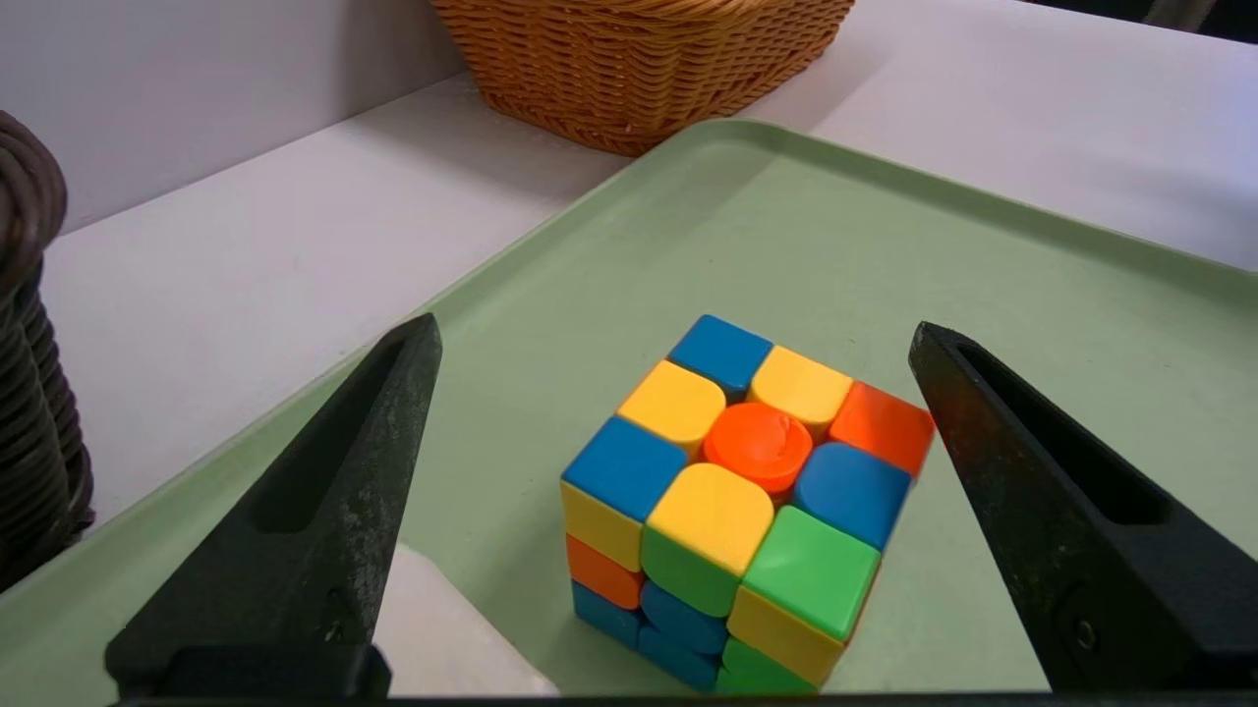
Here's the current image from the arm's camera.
Which way would a fan aimed from the cube located at (735, 487) at the white soap bar push the air, left or right as seen by the camera?
left
If the robot must leave behind whichever item appears nearer the top of the photo, which of the cube located at (735, 487) or the white soap bar does it take?
the white soap bar
In the camera's view, should the gripper head right or left to get from the white soap bar to the cube located at (735, 487)?
right
When a scanner sweeps this picture from top to bottom, does it reach the cube located at (735, 487) earlier than the white soap bar?
yes
